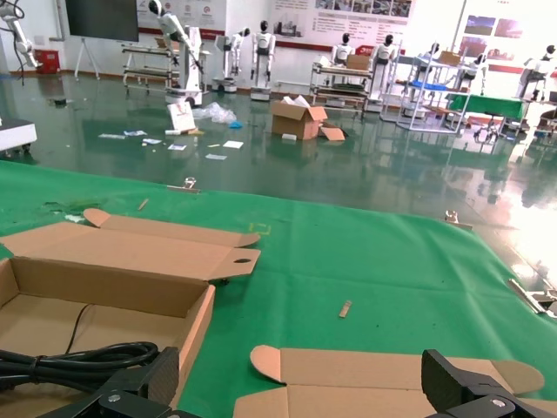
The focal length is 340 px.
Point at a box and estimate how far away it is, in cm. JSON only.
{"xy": [144, 272], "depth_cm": 39.0}
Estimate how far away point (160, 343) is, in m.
0.364
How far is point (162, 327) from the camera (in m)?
0.385
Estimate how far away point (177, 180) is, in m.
2.713
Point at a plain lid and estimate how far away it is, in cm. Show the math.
Position in the image: (105, 221)
Opposite edges: (85, 216), (254, 242)
Apparent size = sqrt((254 - 85)**2 + (242 - 216)**2) = 171 px
Actual size ~ 28.8 cm
Distance = focal length * actual size / apparent size = 340 * 28.8 / 171 = 57.3 cm
